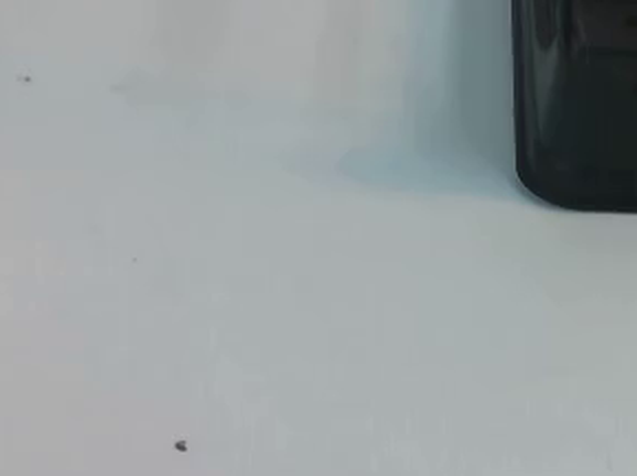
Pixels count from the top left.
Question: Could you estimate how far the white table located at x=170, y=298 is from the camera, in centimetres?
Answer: 35.7 cm

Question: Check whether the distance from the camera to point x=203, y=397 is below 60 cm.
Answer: yes

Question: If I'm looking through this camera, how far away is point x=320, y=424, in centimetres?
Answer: 31.9 cm

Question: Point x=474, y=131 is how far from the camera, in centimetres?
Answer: 40.0 cm

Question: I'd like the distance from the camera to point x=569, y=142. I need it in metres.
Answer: 0.369 m

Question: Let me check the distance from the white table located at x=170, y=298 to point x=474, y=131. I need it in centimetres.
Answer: 10.7 cm

